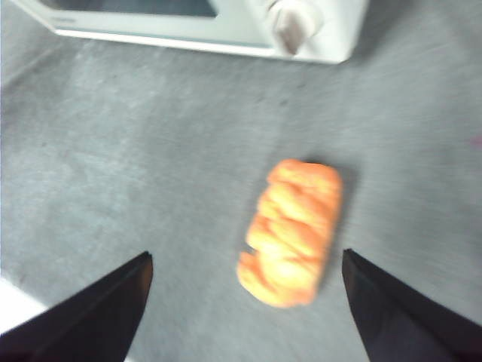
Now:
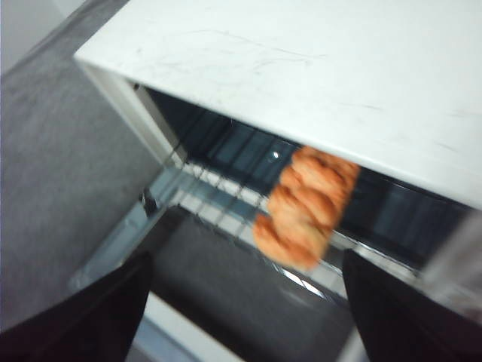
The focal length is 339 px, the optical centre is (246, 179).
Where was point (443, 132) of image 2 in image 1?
out of view
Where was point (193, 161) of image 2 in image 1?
[67, 7]
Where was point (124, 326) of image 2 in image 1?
on the gripper
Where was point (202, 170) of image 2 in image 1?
[77, 13]
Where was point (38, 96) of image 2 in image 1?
out of view
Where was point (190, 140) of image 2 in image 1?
out of view
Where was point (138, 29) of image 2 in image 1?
out of view
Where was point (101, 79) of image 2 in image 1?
out of view
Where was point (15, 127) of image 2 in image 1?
out of view
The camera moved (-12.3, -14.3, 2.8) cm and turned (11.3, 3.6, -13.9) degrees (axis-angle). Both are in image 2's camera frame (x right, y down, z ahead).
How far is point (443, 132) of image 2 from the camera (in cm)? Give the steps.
In image 1: out of view, so can't triangulate
Estimated depth ≈ 15.9 cm
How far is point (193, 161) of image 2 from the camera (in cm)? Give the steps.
In image 1: (67, 7)
Lens distortion: small
With the camera's turn undone = (67, 7) rotated by (-11.3, -3.6, 13.9) degrees = (93, 43)
Disparity in y = 43 - 161 = -118 px
Pixels from centre = 43 - 179 = -136 px
Depth = (focal length × move down - pixels from centre × move ahead) / disparity = (339 × (-14.3) - (-136) × 2.8) / (-118) = (-4847.7 - (-380.8)) / (-118) = -4466.9 / (-118) = 37.9 cm
